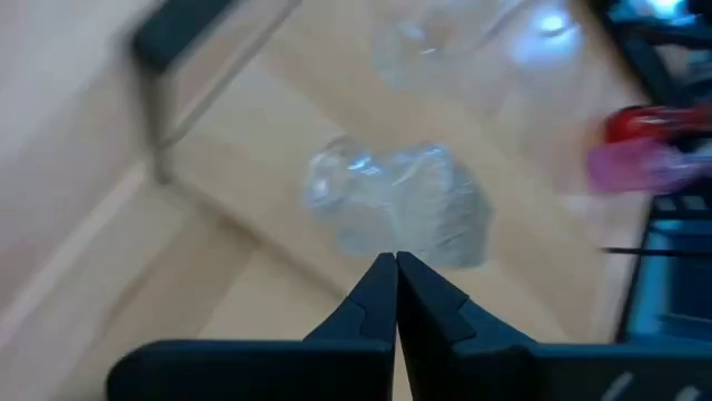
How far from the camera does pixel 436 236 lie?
0.920 ft

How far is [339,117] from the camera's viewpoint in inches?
9.79

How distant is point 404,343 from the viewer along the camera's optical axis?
0.294 feet

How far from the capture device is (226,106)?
21.2cm

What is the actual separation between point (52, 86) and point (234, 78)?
0.339 ft

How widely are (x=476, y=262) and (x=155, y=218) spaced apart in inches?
9.57

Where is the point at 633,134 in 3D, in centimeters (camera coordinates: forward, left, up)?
(46.1, -35.5, 9.0)

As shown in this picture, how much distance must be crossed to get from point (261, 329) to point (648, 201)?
1.974 ft

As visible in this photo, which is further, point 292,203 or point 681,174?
point 681,174

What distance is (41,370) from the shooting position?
0.196 m

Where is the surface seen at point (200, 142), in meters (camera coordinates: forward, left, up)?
(0.204, 0.090, 0.035)

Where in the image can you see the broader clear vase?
[402,206]

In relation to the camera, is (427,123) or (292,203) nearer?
(292,203)

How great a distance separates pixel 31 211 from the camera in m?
0.198

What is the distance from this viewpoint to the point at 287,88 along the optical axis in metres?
0.231

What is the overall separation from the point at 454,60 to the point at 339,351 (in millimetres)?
382

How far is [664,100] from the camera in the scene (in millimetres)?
555

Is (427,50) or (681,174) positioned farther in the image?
(681,174)
